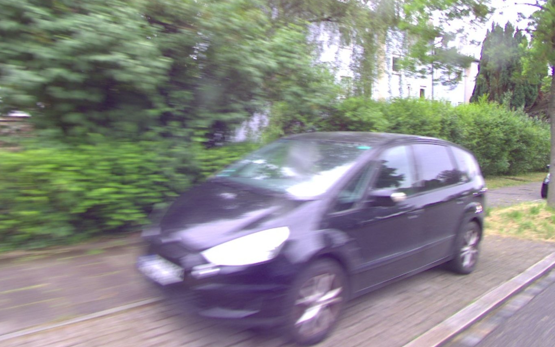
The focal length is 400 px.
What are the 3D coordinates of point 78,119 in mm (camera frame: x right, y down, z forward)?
(-2754, -715, 5355)

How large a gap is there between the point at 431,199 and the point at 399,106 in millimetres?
10424

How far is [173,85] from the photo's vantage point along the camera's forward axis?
260 inches

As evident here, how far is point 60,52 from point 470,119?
648 inches

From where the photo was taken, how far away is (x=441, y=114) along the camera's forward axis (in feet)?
50.8

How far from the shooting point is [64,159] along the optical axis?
4968mm

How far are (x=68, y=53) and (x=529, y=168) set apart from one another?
2670 cm

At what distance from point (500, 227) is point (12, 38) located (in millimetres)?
8768

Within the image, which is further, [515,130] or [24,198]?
[515,130]

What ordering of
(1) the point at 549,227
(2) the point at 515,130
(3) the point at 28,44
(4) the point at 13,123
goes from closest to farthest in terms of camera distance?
(3) the point at 28,44 → (4) the point at 13,123 → (1) the point at 549,227 → (2) the point at 515,130

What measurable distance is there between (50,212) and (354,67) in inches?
487

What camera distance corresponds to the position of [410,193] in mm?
4090

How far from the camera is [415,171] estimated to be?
4.22 m

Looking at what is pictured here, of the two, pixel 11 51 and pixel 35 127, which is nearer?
pixel 11 51

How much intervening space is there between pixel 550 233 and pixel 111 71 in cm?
782

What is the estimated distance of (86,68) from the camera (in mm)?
6060

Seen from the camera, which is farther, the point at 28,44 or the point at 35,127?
the point at 35,127

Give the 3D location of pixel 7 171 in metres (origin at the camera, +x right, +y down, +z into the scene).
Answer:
(-3.37, -0.02, 4.78)

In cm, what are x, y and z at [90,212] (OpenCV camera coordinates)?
(-259, 52, 542)

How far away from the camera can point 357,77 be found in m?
13.3

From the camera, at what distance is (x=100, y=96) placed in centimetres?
616

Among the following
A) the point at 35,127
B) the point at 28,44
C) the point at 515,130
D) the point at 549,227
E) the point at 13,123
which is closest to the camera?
the point at 28,44

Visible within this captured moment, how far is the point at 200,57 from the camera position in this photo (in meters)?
6.46
